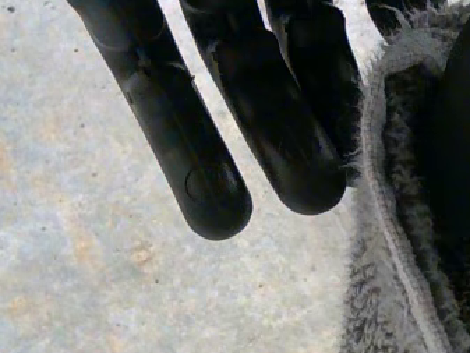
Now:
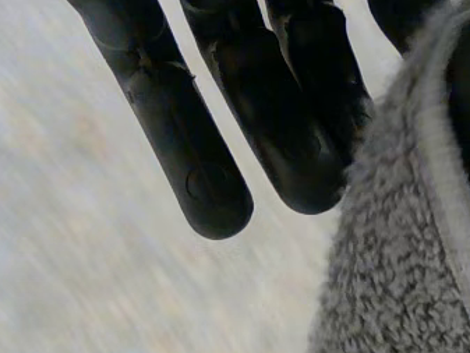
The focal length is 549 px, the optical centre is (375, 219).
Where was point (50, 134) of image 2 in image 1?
[109, 254]
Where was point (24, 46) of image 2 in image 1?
[99, 172]
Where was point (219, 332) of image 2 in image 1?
out of view
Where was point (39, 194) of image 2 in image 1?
[89, 310]
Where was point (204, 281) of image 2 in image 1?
out of view
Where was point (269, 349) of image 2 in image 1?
out of view
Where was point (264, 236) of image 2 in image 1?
out of view
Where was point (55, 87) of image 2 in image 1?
[120, 211]
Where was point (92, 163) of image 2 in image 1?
[142, 285]
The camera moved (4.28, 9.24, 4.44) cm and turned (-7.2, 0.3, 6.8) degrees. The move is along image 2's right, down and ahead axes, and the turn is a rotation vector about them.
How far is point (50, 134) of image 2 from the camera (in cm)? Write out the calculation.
In image 1: (109, 254)
Lens distortion: small
Without the rotation = (109, 254) rotated by (7.2, -0.3, -6.8) degrees = (108, 217)
Shift in y = 217 - 134 = 83 px
Pixels from centre = 217 - 219 = -2 px
Depth = (focal length * move down - pixels from centre * move ahead) / shift = (549 * 9.24 - (-2) * 4.44) / 83 = (5072.76 - (-8.88)) / 83 = 5081.64 / 83 = 61.2 cm
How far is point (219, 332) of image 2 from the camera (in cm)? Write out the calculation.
In image 1: out of view, so can't triangulate
Depth ≈ 64.1 cm
